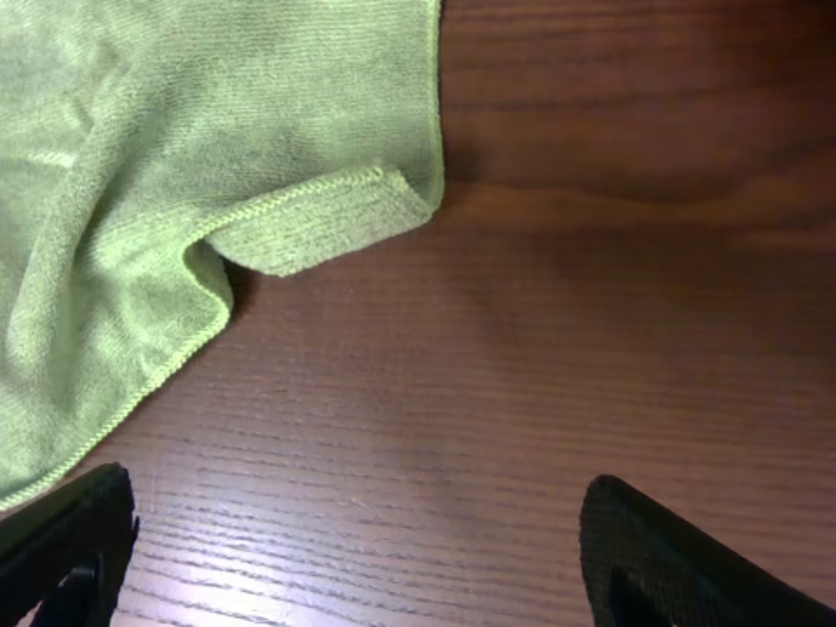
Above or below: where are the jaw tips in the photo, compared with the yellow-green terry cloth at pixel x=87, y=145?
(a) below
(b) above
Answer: (a)
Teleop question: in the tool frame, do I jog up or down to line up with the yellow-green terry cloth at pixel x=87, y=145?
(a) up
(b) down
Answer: (a)
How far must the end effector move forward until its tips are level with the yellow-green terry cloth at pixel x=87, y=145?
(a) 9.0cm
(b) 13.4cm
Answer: (b)
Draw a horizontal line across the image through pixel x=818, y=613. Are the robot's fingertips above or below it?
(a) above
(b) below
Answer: (a)
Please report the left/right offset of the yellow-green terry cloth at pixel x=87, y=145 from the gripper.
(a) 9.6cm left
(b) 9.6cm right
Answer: (a)
